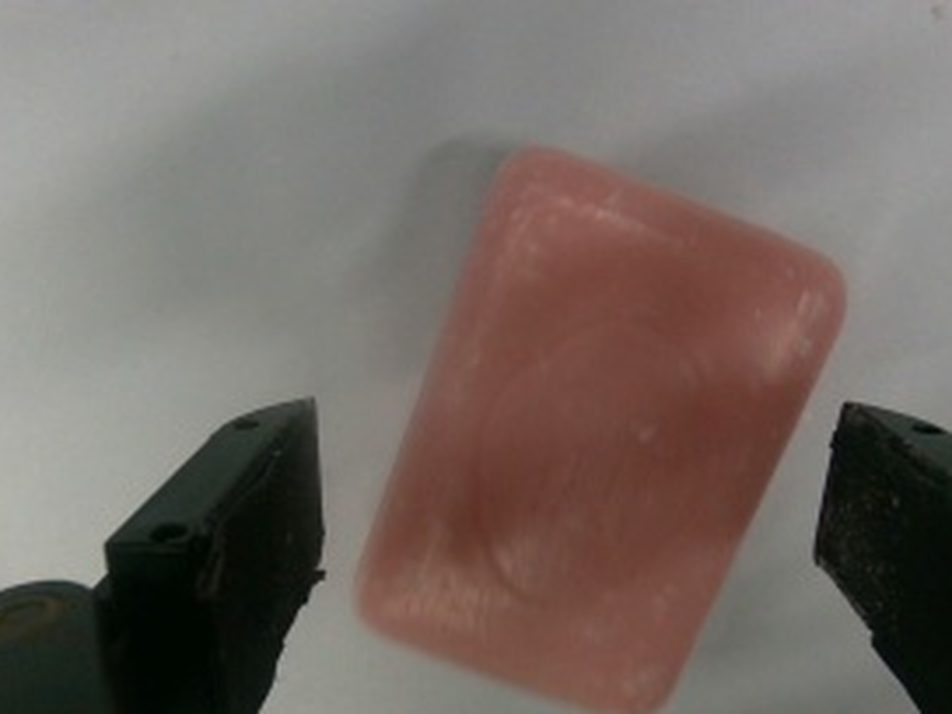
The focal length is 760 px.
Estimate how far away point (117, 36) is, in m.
0.125
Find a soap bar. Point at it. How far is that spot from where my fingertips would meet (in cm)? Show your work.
Where the fingertips would meet: at (555, 463), depth: about 11.2 cm
Soap bar: at (642, 320), depth: about 10.4 cm
Ahead = object depth - fingertip depth = 10.4 - 11.2 = -0.8 cm
Right of the fingertips: about 1.1 cm
Down from the fingertips: about -2.0 cm
Distance = sqrt(ahead^2 + right^2 + down^2) = sqrt((-0.8)^2 + 1.1^2 + (-2.0)^2) = 2.4 cm
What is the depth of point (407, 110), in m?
0.126
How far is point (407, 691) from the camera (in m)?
0.150
